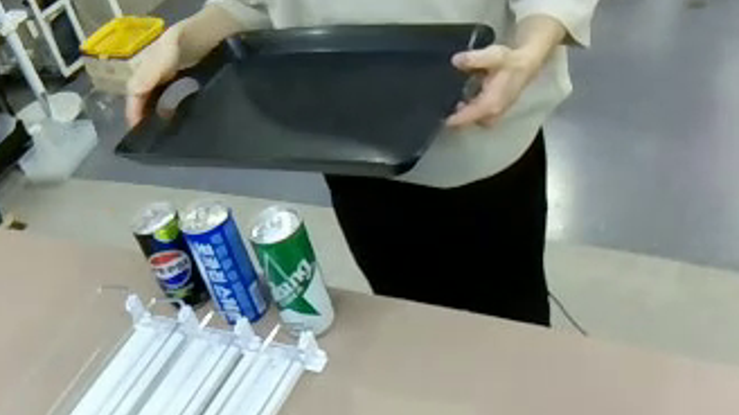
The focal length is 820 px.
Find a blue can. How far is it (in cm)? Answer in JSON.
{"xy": [208, 224], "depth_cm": 76.8}
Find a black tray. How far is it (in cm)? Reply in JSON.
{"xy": [323, 100], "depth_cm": 81.2}
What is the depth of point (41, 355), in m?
0.909
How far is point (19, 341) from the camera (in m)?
0.939
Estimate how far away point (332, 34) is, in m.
0.868
